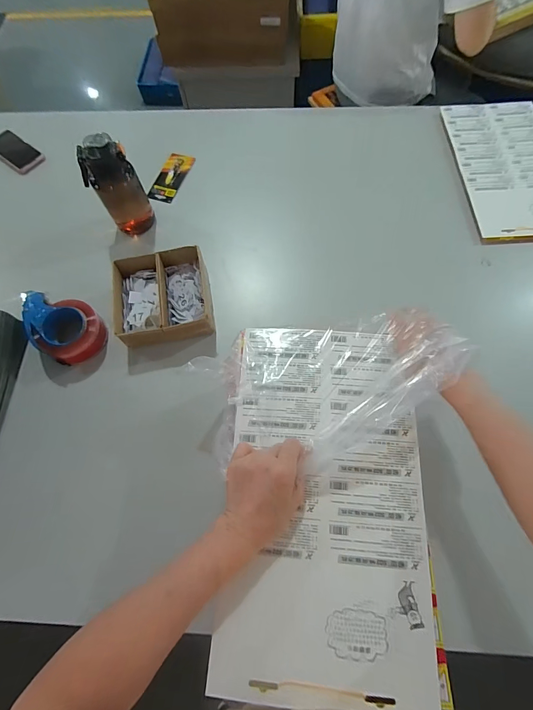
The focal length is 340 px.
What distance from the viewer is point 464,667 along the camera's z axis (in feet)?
1.68

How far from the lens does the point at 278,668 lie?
0.35 metres

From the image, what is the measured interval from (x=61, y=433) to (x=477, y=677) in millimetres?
808

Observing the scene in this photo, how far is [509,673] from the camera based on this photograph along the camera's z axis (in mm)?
483

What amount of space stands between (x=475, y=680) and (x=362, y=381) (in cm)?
48.2

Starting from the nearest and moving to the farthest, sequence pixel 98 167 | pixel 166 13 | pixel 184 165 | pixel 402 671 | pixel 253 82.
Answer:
pixel 402 671, pixel 98 167, pixel 184 165, pixel 166 13, pixel 253 82

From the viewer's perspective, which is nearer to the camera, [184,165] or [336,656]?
[336,656]

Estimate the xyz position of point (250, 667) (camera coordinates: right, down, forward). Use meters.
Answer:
(-0.016, 0.330, 0.357)

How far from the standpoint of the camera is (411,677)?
34.4 centimetres

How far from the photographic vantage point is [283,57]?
122.8cm

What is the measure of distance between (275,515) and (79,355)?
491 millimetres

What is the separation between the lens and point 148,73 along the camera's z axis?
1.92 metres

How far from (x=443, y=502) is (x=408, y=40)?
1.08 metres

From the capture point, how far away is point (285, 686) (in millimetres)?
347

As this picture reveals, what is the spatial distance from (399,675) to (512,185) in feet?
3.05

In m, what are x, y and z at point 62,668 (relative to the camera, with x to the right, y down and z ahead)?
(-0.179, 0.275, 0.297)

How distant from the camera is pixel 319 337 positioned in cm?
48.8

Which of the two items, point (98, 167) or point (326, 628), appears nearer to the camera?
point (326, 628)

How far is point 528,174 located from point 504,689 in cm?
97.2

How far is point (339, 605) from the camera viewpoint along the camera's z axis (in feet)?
1.22

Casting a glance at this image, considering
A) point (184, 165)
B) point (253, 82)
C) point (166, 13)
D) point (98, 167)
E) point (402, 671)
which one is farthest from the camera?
point (253, 82)

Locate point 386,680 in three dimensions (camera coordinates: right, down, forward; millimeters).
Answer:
(122, 332, 344)

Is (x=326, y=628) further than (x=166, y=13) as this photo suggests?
No
